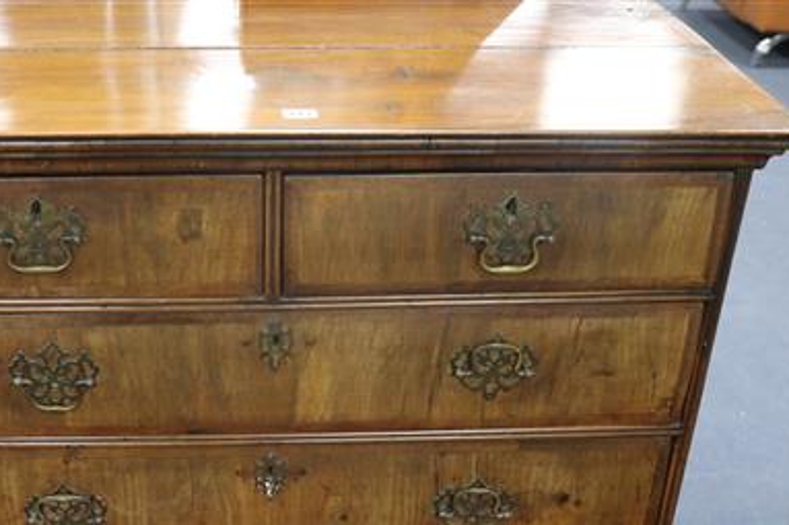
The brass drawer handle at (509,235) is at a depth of 6.1 ft.
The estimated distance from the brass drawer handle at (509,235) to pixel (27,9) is 2.2 ft.
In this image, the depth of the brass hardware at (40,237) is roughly 6.0 ft.
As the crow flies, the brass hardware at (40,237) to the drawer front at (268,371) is 0.9 ft.
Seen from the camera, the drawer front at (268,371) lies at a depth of 6.4 ft.
